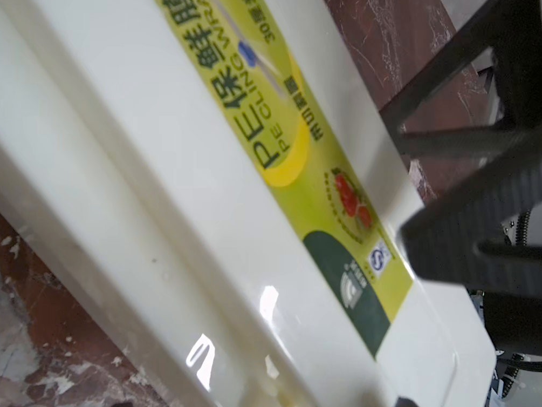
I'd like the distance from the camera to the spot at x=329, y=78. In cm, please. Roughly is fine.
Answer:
Close to 10 cm.
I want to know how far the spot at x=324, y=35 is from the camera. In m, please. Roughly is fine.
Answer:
Around 0.11 m.
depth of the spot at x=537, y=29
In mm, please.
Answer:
Depth: 141 mm.
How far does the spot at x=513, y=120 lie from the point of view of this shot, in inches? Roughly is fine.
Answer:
Close to 6 in.
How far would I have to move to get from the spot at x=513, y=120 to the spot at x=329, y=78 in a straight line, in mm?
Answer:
Just about 101 mm.
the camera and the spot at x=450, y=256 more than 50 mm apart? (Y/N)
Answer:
Y
